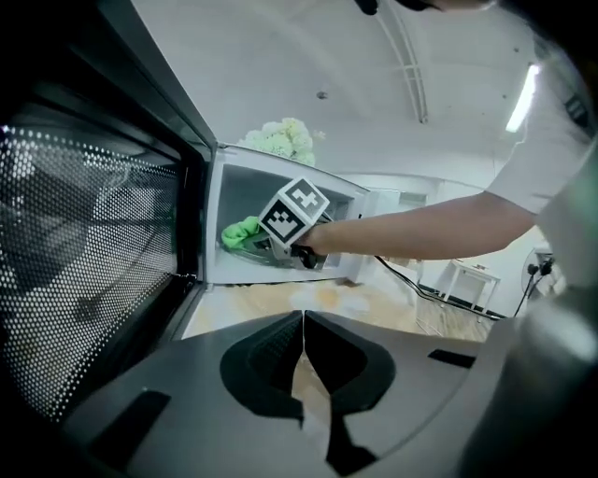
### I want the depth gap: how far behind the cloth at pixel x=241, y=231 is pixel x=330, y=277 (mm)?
50

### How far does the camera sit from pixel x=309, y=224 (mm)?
177

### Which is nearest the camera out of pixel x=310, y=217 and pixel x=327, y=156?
pixel x=310, y=217

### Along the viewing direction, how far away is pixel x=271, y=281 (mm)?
262

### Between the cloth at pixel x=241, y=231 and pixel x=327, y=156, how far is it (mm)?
3893

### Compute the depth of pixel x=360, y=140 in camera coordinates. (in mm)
2784

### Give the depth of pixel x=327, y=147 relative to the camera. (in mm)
3309

